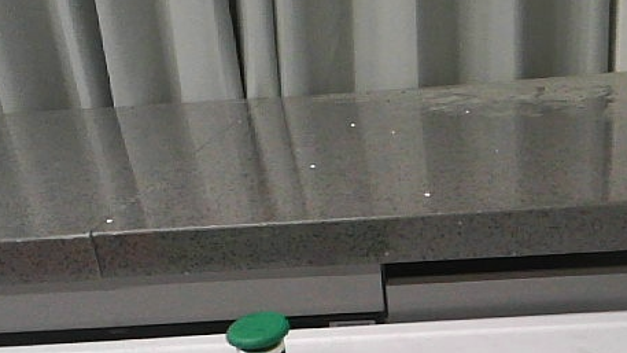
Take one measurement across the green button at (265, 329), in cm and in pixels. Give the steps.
Real size ≈ 3.8 cm
Opposite edges: (226, 336), (289, 326)
Apparent size = sqrt((289 - 226)^2 + (336 - 326)^2) = 64 px
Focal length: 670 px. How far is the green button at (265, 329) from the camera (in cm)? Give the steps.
Depth = focal length * real size / apparent size = 670 * 3.8 / 64 = 39.8 cm
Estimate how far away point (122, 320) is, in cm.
57.7
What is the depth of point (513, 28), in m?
1.065
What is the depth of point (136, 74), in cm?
112.7
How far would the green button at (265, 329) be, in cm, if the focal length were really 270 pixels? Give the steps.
Depth = focal length * real size / apparent size = 270 * 3.8 / 64 = 16.0 cm
